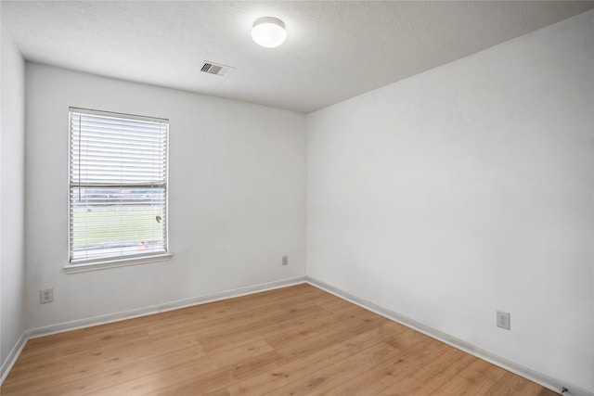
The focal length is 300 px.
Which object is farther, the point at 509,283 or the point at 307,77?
the point at 307,77

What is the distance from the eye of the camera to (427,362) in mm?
2402

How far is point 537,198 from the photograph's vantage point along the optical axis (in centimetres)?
218

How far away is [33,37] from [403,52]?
2909 millimetres

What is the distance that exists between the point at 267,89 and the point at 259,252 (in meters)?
2.12

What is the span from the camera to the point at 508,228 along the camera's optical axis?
2.33 metres

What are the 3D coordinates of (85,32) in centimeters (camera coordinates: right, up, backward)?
(-156, 122, -220)

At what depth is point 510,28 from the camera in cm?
214

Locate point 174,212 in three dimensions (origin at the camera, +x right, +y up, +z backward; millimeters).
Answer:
(-1415, -172, -3457)

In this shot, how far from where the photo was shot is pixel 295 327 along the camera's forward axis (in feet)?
9.86

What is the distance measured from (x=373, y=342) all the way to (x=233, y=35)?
2.83 metres

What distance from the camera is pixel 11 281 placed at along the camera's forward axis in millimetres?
2346

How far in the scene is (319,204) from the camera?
4.30 m

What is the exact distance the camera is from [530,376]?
2184 millimetres

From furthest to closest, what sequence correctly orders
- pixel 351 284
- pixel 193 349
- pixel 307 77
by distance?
1. pixel 351 284
2. pixel 307 77
3. pixel 193 349

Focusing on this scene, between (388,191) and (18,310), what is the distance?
11.8 feet

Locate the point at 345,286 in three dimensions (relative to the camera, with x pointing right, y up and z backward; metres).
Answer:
(0.63, -1.14, -3.85)

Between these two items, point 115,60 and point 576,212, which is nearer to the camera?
point 576,212

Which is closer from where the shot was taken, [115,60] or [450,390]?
[450,390]

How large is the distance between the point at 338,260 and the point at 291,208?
1.01 m

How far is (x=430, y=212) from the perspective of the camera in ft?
9.49

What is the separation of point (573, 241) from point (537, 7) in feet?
5.09

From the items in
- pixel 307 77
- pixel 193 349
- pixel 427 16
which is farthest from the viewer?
pixel 307 77
